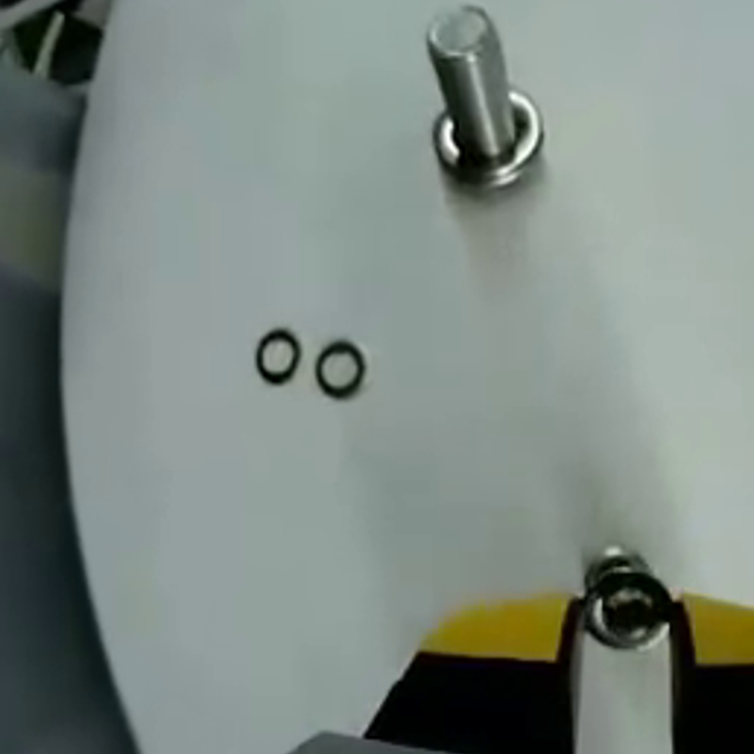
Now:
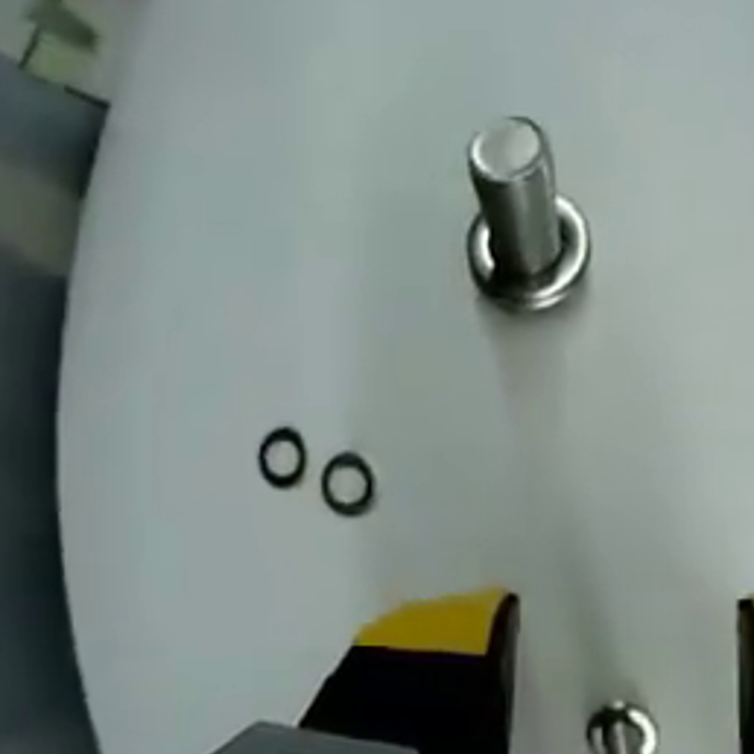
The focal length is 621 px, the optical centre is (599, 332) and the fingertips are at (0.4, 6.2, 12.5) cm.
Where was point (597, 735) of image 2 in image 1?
[597, 604]
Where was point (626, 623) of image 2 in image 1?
[611, 478]
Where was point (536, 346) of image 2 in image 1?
[500, 222]
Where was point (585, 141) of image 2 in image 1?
[535, 50]
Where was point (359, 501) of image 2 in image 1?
[350, 383]
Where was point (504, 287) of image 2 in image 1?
[468, 171]
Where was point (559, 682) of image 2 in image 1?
[555, 541]
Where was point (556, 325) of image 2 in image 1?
[518, 202]
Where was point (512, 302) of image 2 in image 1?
[476, 183]
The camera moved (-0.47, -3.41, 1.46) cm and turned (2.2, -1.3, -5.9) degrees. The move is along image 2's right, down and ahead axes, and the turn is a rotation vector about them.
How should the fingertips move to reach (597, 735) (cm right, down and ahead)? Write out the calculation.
Match in image 1: (597, 604)
Lens distortion: too large to triangulate
Depth ≈ 14.9 cm
Right of the camera ≈ -0.1 cm
Down from the camera ≈ 11.4 cm
Offset = (right, down, depth) − fingertips = (-0.1, 11.4, 14.9) − (0.4, 6.2, 12.5) = (-0.5, 5.2, 2.4) cm
Is that point where the fingertips would close? no
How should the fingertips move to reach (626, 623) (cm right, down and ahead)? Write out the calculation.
Match in image 1: (611, 478)
Lens distortion: too large to triangulate
Depth ≈ 16.2 cm
Right of the camera ≈ 0.8 cm
Down from the camera ≈ 8.2 cm
Offset = (right, down, depth) − fingertips = (0.8, 8.2, 16.2) − (0.4, 6.2, 12.5) = (0.4, 2.0, 3.7) cm
Is that point where the fingertips would close? no
